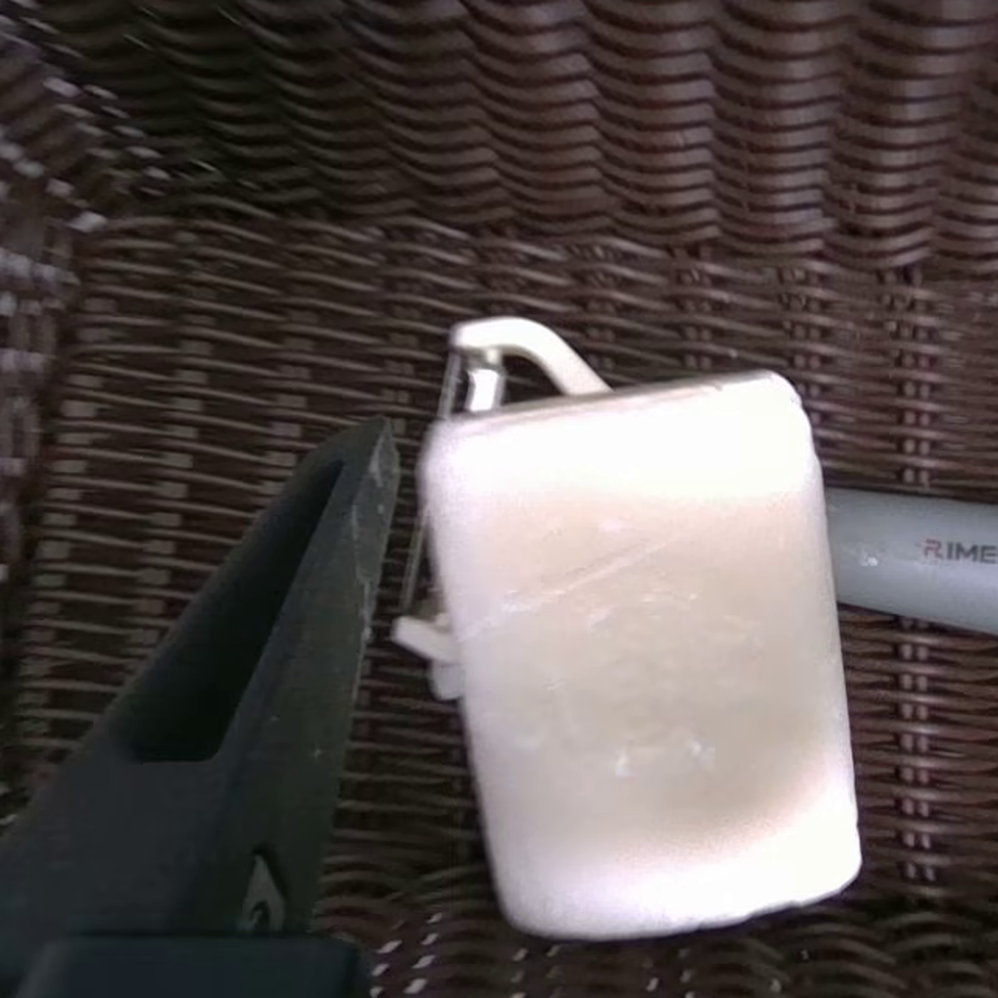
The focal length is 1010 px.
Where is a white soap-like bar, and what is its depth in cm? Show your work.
Pixel: (622, 504)
Edge pixels: (608, 394), (688, 928)
Size in pixels = √((688 − 608)² + (928 − 394)²) = 540 px
Actual size ≈ 8.7 cm
Depth = focal length × actual size ÷ size in pixels = 1010 × 8.7 ÷ 540 = 16.3 cm
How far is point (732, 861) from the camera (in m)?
0.160
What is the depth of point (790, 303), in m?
0.215
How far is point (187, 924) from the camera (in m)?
0.064
